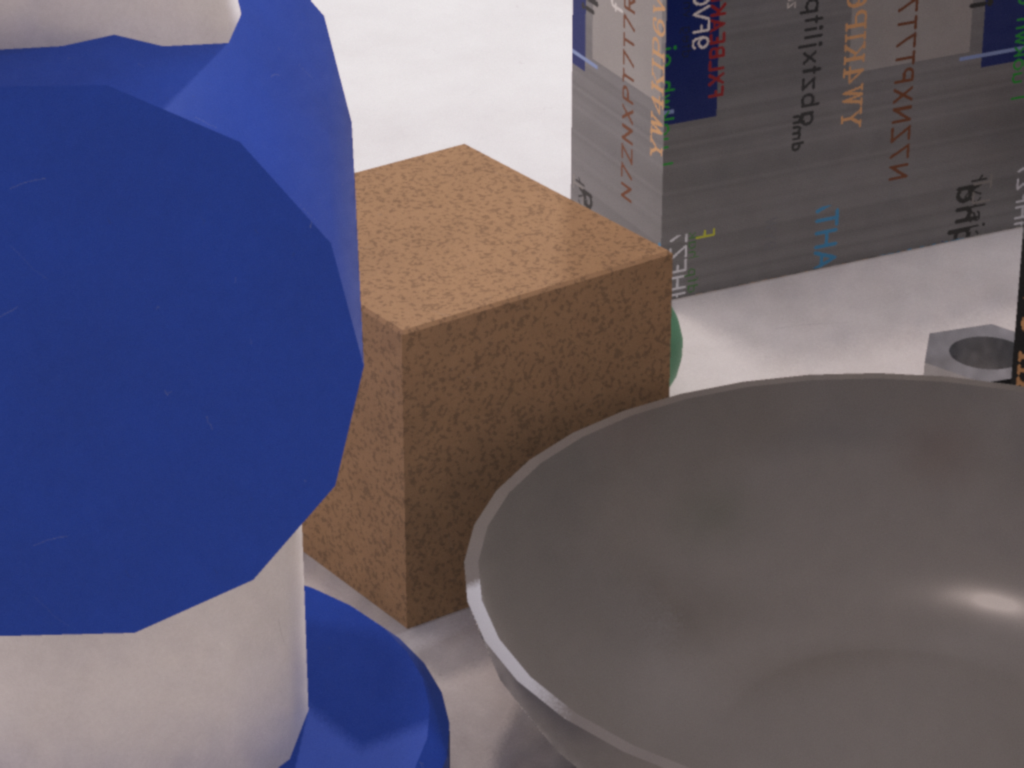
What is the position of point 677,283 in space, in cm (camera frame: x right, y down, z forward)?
(4.8, -2.9, 89.0)

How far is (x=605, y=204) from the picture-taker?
91.0 centimetres

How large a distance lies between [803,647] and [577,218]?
11.9 centimetres

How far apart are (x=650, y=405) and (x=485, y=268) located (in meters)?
0.050

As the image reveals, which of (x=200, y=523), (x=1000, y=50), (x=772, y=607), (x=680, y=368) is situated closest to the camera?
(x=200, y=523)

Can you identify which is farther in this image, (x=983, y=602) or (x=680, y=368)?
(x=680, y=368)

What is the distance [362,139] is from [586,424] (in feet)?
0.957

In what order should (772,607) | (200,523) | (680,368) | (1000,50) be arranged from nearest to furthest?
1. (200,523)
2. (772,607)
3. (680,368)
4. (1000,50)

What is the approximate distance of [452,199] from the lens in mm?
760

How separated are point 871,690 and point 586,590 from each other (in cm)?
6.8

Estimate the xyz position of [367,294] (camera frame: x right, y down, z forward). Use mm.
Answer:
(-33, -21, 709)

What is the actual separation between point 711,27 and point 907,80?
0.071 metres

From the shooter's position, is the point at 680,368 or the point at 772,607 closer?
the point at 772,607

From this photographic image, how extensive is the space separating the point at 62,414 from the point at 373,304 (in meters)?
0.180

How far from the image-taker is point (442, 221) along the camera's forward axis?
747mm

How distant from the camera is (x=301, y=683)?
0.620 metres

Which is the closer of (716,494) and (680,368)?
(716,494)

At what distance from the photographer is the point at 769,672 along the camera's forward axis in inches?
27.60

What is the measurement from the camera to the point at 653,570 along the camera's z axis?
71.5 cm

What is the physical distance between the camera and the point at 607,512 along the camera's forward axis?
2.345 ft

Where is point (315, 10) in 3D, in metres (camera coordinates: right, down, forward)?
(-0.039, -0.075, 0.620)

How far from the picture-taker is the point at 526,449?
2.384 feet

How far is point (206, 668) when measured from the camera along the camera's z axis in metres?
0.584
